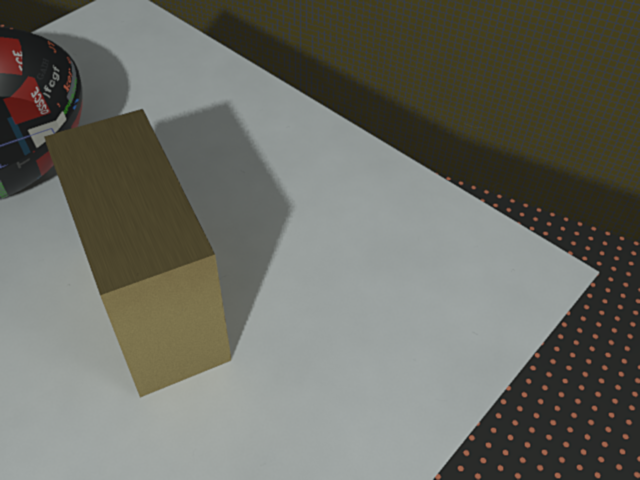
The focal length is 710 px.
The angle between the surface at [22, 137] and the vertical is 90°.
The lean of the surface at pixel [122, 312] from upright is 0°.
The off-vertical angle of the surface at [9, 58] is 27°.
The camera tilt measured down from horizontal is 51°.
